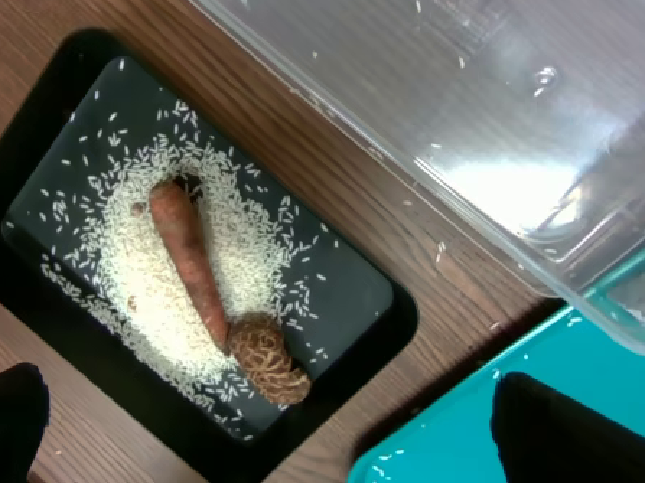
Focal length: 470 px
Q: Quick one: gripper-relative move to the black tray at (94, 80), all three components? Round it.
A: 12 cm left / 2 cm up / 25 cm forward.
Q: At what distance from the camera does the carrot stick at (175, 216) appear? Round it.
A: 30 cm.
Q: Is the carrot stick at (175, 216) leftward or rightward of the gripper?
A: Left.
